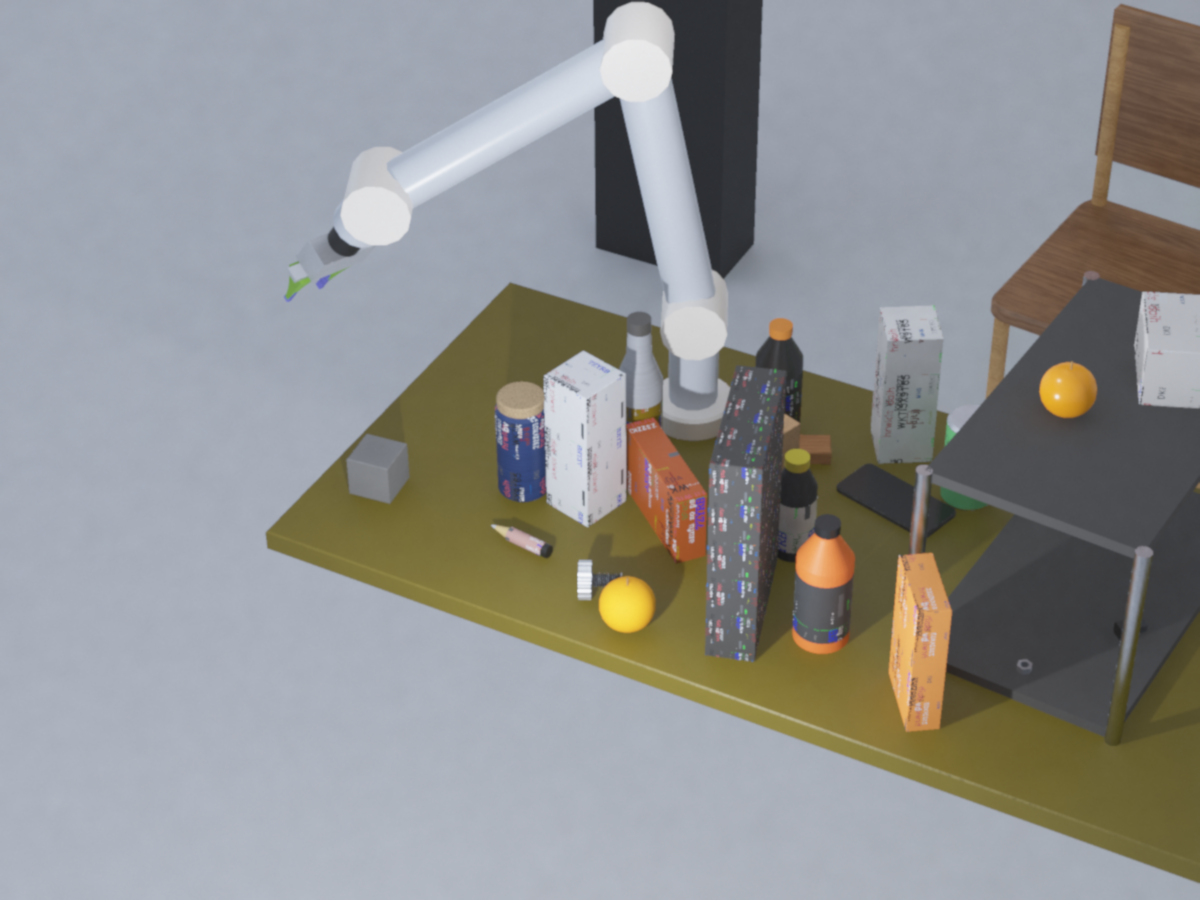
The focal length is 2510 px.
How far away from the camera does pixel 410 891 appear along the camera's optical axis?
3.868 metres

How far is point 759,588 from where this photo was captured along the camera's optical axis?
2.871 m

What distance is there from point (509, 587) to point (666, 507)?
21.3 centimetres

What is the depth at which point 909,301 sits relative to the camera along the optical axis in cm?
509.8

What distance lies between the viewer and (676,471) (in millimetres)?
3037

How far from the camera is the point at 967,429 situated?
9.210ft

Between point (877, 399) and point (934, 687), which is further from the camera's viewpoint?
point (877, 399)

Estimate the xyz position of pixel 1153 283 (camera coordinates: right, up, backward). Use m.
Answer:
(0.956, 0.288, -4.334)

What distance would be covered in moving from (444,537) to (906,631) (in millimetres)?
626

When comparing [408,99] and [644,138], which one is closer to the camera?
[644,138]

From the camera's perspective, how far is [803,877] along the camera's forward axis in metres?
3.884

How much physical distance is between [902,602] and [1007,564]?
0.286 m

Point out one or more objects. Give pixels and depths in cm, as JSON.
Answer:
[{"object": "marker", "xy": [525, 541], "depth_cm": 306.8}, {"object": "box", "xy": [665, 490], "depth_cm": 302.3}]

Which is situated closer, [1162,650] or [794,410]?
[1162,650]

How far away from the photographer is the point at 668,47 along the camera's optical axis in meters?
2.922

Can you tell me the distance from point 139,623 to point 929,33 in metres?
2.602

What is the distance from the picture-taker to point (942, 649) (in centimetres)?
275.2

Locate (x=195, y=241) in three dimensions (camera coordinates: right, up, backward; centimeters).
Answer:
(-85.3, 44.0, -529.0)
